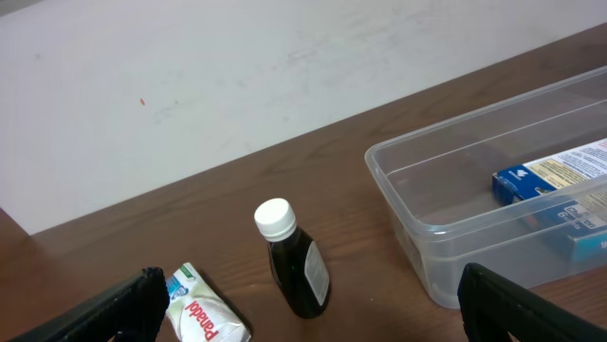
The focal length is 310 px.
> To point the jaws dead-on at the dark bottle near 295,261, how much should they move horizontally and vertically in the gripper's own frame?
Left: 0.8 cm, down: 10.2 cm.
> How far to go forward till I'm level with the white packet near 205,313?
About 12.3 cm.
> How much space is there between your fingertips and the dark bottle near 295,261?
About 15.8 cm.
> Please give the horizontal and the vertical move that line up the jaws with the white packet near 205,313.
Left: 9.1 cm, down: 16.7 cm.
